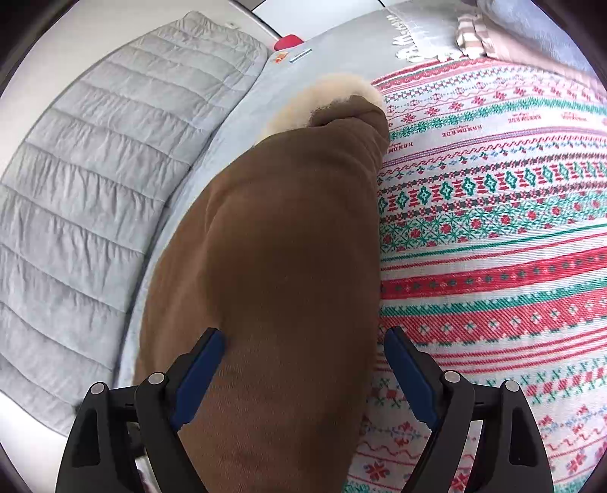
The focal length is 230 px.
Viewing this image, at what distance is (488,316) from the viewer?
0.096 metres

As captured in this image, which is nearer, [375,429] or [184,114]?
[375,429]

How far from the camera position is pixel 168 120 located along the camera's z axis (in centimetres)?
51.6

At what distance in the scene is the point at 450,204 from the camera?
0.132 meters

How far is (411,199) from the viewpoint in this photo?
0.154 m

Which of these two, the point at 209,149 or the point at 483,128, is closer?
the point at 483,128

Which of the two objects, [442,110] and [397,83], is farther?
[397,83]

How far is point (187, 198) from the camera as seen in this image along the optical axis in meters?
0.480

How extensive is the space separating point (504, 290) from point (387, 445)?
4.30 inches

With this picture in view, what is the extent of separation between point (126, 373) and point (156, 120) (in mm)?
682

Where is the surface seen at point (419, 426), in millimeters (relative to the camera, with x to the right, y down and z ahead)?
(62, 88, 93)

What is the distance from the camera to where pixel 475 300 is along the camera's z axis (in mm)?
104

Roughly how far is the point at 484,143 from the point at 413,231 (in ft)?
0.329

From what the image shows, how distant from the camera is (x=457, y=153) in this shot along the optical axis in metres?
0.138

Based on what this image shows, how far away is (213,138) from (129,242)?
413 millimetres

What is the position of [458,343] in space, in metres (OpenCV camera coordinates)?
(0.083, 0.043, 0.102)

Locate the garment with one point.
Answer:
(285, 266)

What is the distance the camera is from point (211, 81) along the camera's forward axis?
62.6 centimetres

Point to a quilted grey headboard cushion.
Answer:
(95, 190)
